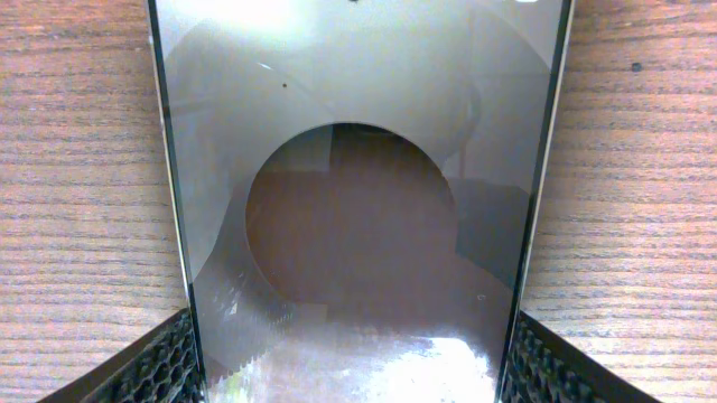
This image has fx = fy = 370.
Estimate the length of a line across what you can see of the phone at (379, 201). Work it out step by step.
True size ≈ 8.5 cm
Edges: (174, 201), (538, 201)
Apparent size = 538 - 174 = 364 px
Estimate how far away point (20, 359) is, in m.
0.102
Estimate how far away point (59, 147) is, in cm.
8.4
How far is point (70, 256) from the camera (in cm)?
9.2
